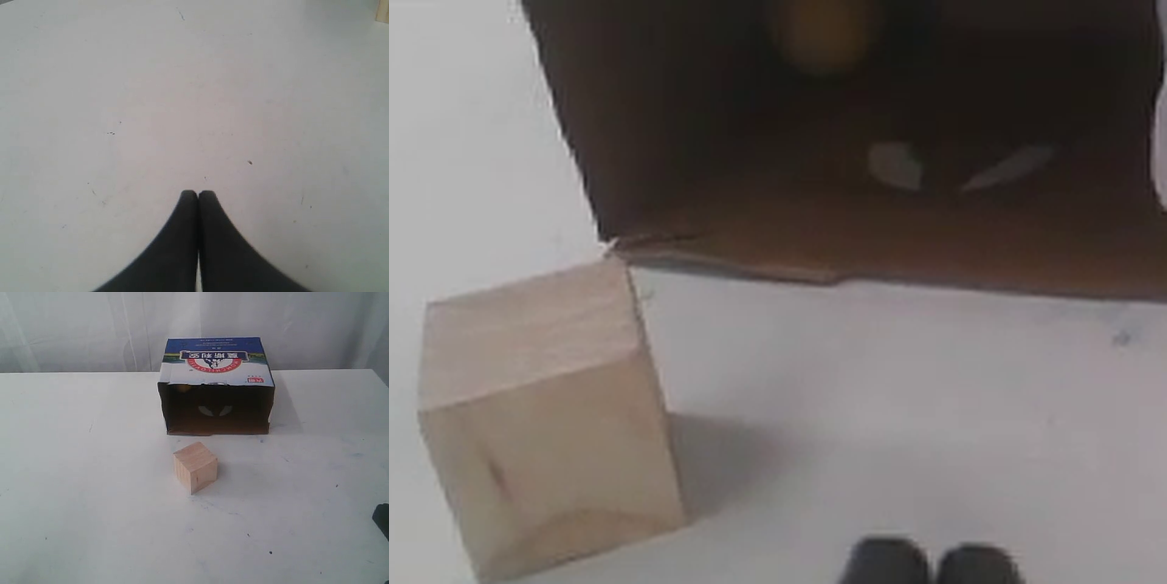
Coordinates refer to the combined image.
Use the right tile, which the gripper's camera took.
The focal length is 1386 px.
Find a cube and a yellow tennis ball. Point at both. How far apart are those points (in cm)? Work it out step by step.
Cube: pixel (547, 413), depth ~ 38.1 cm
Yellow tennis ball: pixel (827, 12), depth ~ 63.7 cm
Difference in the image plane ~ 16.9 cm
Depth difference = 63.7 - 38.1 = 25.6 cm
Straight-line distance = sqrt(difference in the image plane**2 + depth difference**2) = sqrt(16.9**2 + 25.6**2) = 30.7 cm
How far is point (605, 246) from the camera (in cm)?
56.4
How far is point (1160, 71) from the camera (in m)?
0.433
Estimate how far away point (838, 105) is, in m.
0.641
